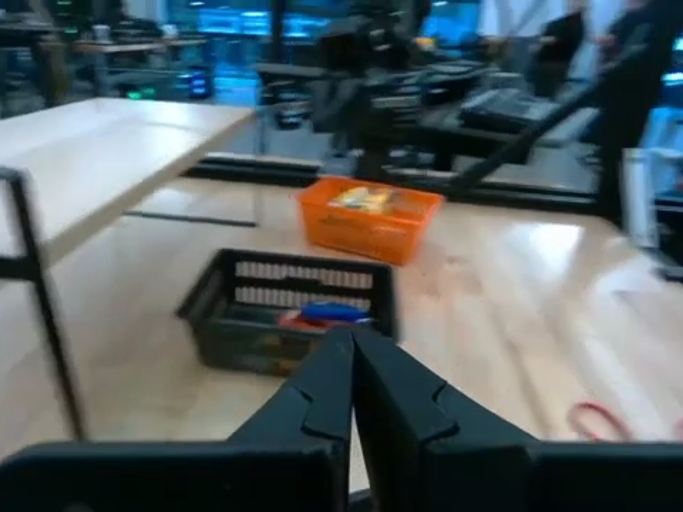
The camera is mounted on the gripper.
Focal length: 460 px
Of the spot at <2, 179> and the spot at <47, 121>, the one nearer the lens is the spot at <2, 179>.
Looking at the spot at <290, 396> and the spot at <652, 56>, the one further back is the spot at <652, 56>.
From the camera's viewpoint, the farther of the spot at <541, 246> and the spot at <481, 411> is the spot at <541, 246>.
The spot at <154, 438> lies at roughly 28.8 cm from the camera.
